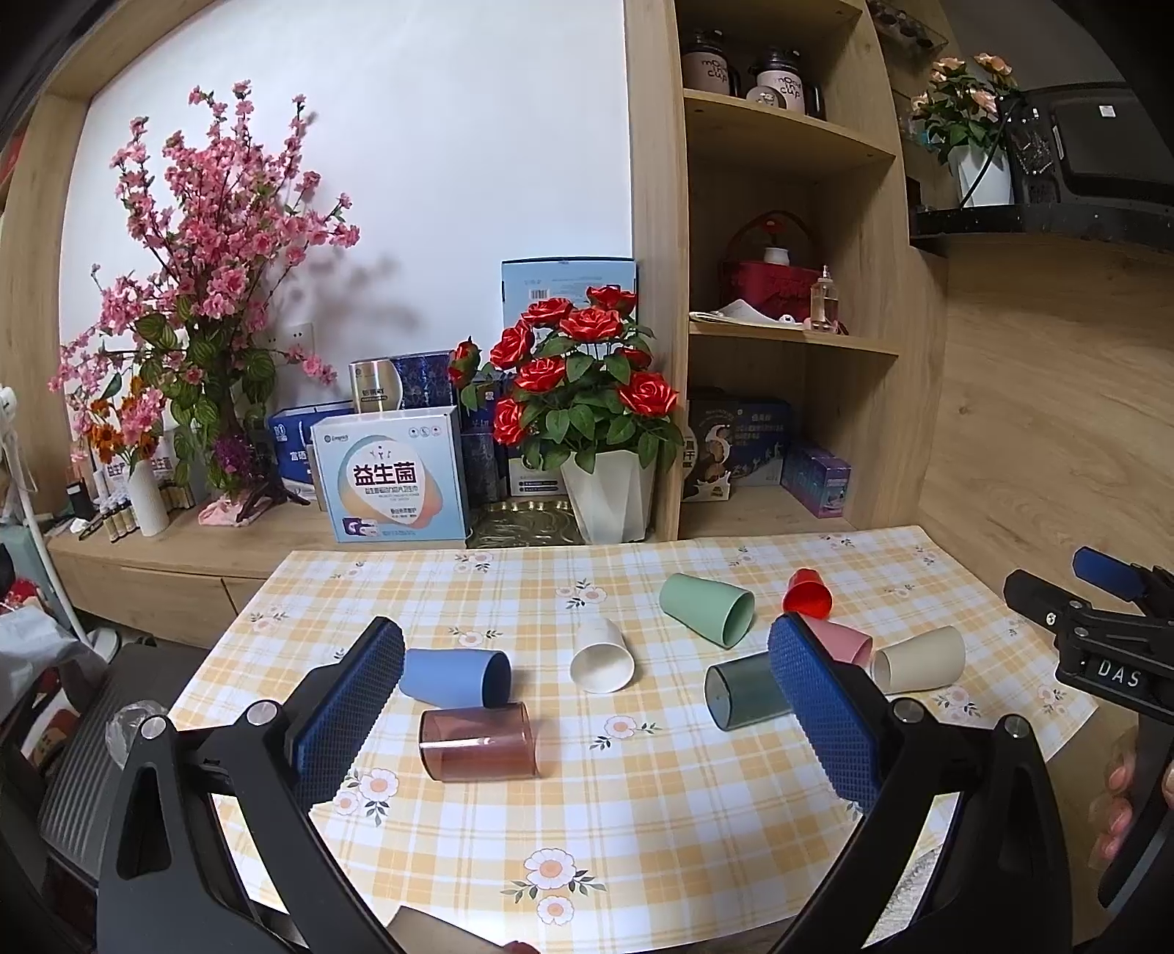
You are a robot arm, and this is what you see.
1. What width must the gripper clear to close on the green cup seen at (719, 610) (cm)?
6.5 centimeters
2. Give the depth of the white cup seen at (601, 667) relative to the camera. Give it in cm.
43.6 centimeters
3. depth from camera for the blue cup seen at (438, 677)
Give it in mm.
385 millimeters
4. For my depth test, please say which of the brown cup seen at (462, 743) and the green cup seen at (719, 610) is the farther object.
The green cup
